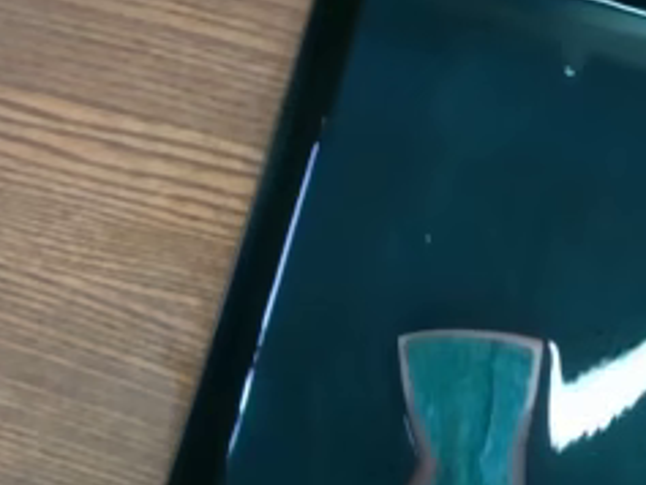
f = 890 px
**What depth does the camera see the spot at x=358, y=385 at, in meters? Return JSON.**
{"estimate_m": 0.344}

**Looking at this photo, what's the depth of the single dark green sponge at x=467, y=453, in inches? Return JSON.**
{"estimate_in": 12.2}

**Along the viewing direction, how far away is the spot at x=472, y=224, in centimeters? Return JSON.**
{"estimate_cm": 34.9}

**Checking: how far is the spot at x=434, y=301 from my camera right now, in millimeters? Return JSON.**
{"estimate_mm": 346}

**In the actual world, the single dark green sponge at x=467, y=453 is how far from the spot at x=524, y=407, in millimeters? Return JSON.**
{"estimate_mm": 27}

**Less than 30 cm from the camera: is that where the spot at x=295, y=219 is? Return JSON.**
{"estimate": false}

